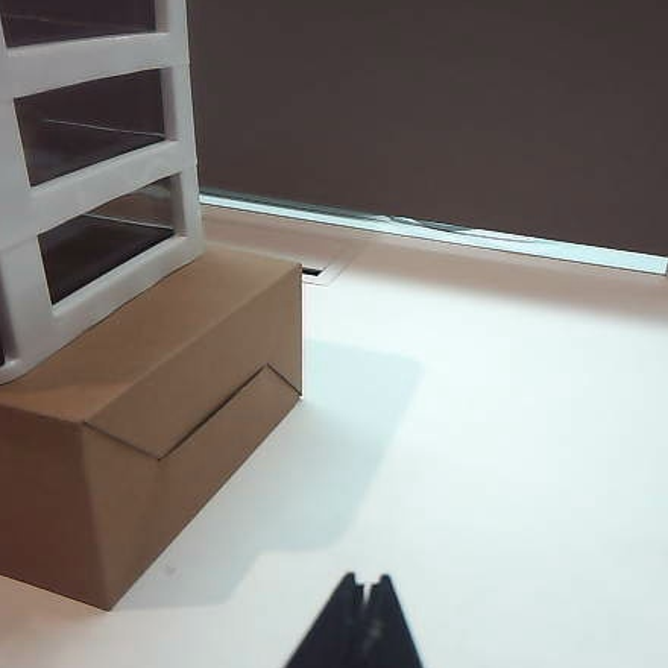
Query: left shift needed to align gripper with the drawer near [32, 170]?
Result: yep
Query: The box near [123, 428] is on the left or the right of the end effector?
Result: left
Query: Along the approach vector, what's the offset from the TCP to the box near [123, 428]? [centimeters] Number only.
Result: 14.2
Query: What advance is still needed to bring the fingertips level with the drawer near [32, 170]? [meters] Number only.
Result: 0.184
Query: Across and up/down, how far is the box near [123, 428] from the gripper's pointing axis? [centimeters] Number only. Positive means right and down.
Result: [-11.2, 8.7]
